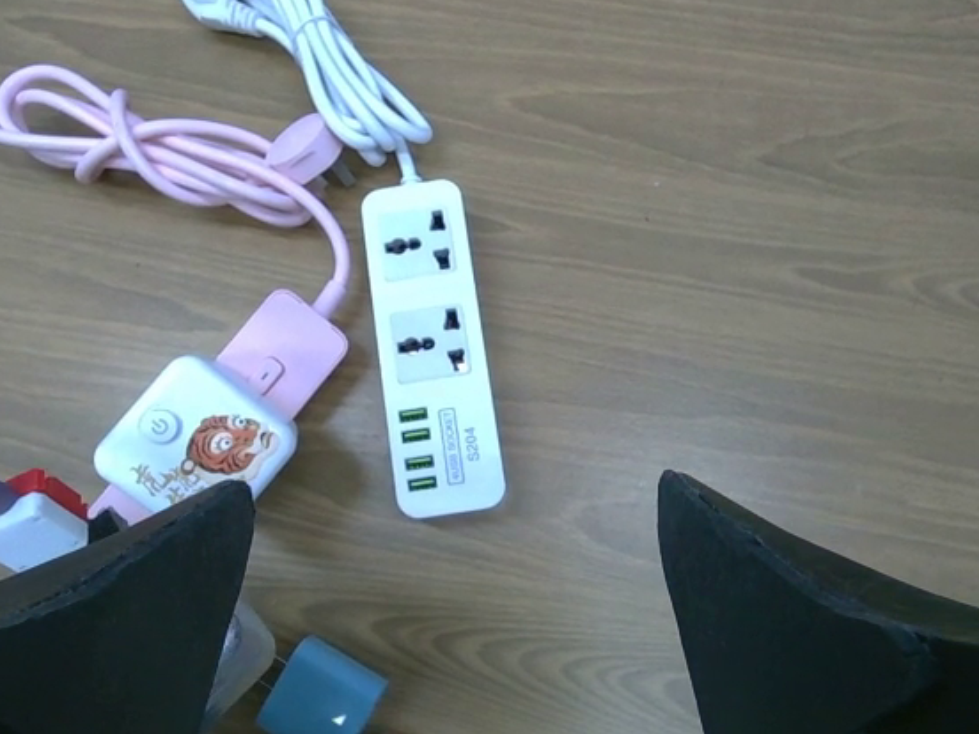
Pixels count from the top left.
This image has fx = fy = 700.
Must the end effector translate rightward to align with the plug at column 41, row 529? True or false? False.
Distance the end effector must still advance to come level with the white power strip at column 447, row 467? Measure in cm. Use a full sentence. The approach depth from the fingertips to the white power strip is about 9.6 centimetres.
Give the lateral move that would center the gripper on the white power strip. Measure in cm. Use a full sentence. Measured sideways from the fingers, the position of the white power strip is 0.7 centimetres to the left.
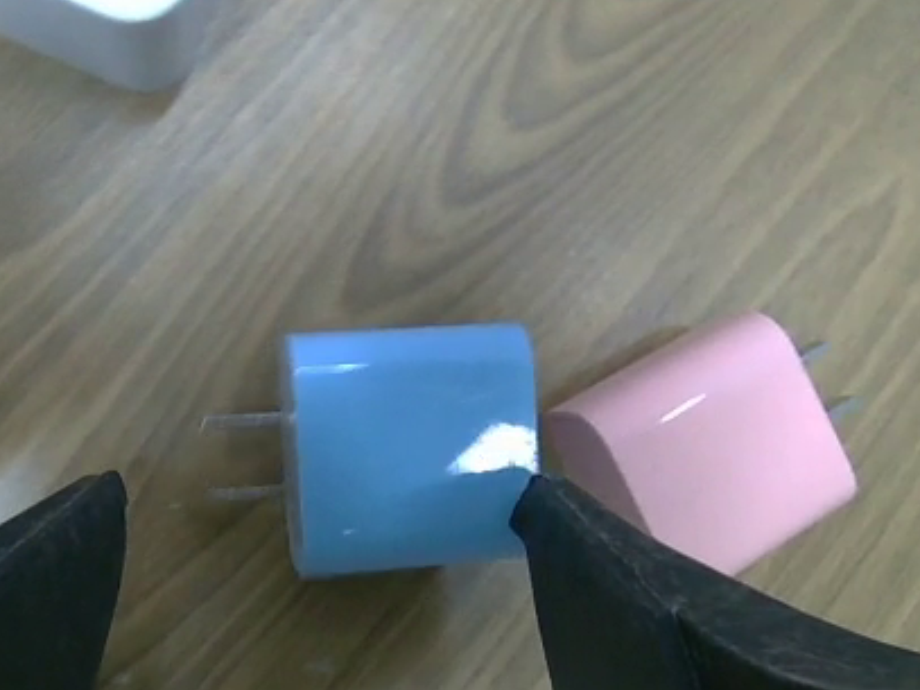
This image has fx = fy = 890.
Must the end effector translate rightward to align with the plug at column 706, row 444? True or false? True.
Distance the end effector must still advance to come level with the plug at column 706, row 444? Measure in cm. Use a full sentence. The approach depth from the fingertips to the plug at column 706, row 444 is about 0.9 centimetres.
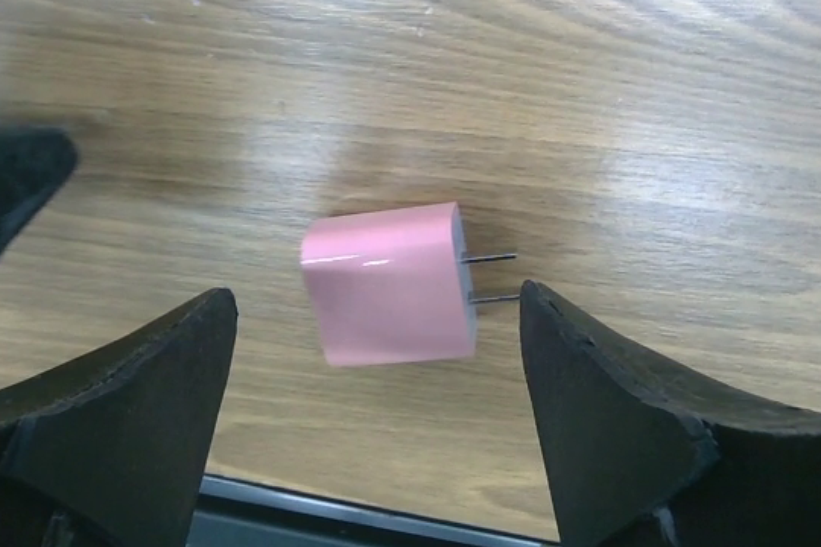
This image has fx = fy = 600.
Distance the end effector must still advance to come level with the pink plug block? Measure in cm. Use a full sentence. The approach depth from the fingertips to the pink plug block is about 1.0 centimetres.
